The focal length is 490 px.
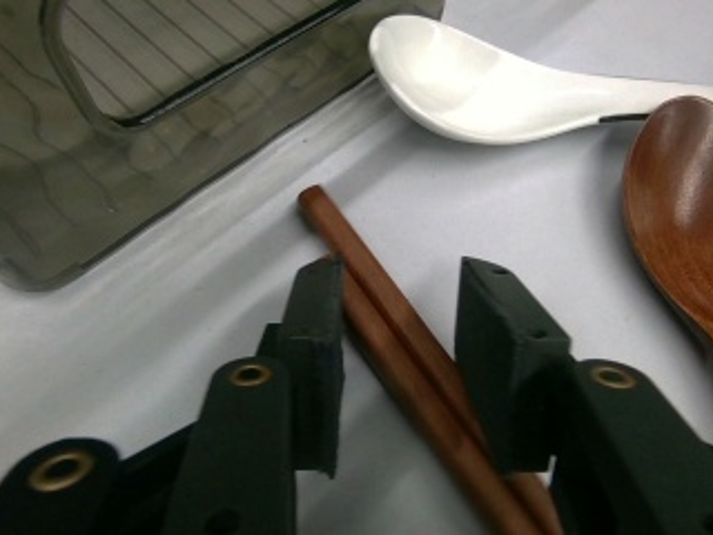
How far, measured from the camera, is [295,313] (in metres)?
0.078

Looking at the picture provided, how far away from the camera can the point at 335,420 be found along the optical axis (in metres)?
0.075

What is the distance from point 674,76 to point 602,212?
0.070 meters

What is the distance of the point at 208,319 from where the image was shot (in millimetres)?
114

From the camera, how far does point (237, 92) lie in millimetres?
112

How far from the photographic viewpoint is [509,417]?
0.239ft

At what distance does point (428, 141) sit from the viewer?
0.142m

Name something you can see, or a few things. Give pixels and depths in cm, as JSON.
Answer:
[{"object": "chopsticks", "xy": [333, 230], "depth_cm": 11.8}]

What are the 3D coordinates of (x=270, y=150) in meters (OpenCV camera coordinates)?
(-0.024, -0.033, 0.136)

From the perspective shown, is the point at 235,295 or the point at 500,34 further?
the point at 500,34

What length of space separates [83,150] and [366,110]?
8.0 centimetres

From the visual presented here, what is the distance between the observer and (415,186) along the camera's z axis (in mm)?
134

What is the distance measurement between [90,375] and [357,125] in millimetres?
95

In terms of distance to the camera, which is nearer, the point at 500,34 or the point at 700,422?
the point at 700,422

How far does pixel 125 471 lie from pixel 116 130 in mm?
67

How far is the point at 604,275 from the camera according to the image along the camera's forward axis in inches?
4.97

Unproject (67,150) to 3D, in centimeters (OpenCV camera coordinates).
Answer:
(-5.4, -2.2, 9.0)

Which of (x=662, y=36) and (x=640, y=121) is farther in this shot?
(x=662, y=36)
